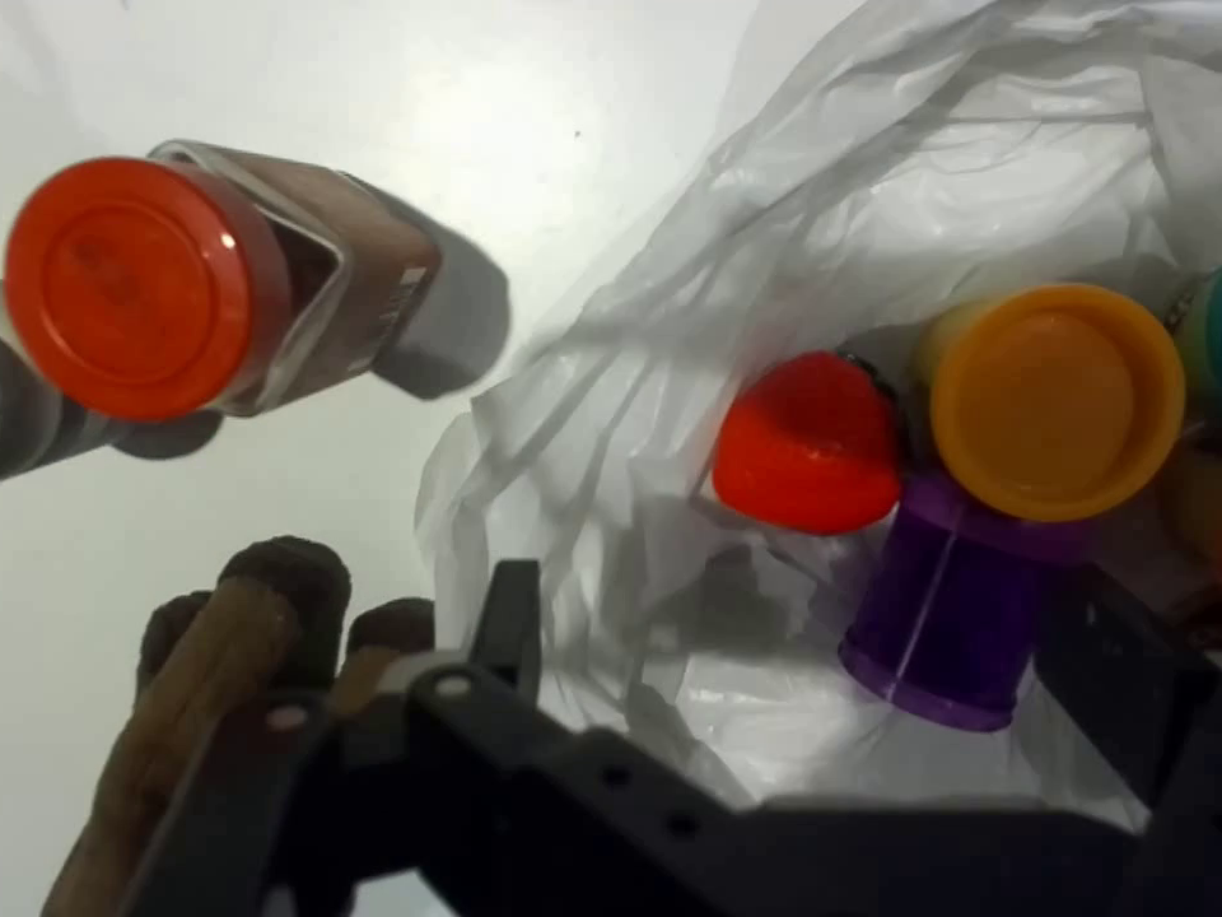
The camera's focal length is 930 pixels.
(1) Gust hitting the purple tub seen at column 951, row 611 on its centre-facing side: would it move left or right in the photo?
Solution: right
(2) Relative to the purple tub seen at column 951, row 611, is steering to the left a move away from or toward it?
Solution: away from
